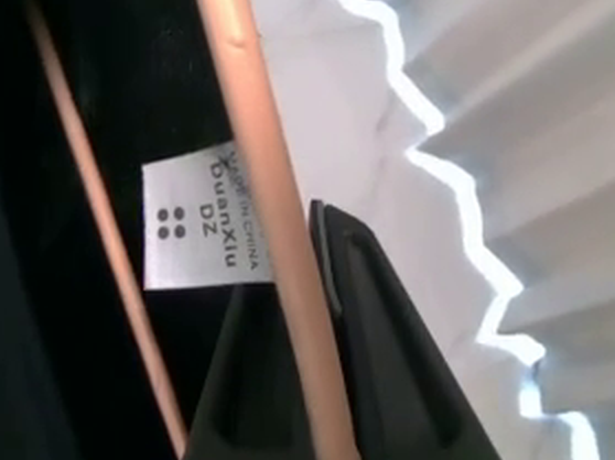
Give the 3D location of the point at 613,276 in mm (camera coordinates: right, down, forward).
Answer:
(533, 82, 1291)

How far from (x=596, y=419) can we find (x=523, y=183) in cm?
47.1

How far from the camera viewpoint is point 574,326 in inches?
54.22

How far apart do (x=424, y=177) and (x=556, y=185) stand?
0.28 meters

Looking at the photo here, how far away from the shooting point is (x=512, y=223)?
1448 millimetres

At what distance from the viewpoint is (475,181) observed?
151.6cm

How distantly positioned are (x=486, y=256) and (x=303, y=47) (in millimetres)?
576

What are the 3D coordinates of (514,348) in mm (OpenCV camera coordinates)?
(415, 240, 1471)

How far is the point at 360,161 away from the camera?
1.47 meters

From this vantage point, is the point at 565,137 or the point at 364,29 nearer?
the point at 565,137

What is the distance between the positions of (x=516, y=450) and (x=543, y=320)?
0.26m

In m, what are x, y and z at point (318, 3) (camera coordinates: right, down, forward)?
(0.021, -0.486, 1.547)

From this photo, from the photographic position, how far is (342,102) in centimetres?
150.1

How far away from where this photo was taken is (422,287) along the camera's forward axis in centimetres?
143.4

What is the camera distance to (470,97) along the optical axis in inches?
57.50

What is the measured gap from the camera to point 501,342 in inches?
57.76

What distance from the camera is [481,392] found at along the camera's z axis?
55.72 inches

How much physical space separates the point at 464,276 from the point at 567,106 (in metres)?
0.39

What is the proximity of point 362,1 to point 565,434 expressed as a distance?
100.2 cm
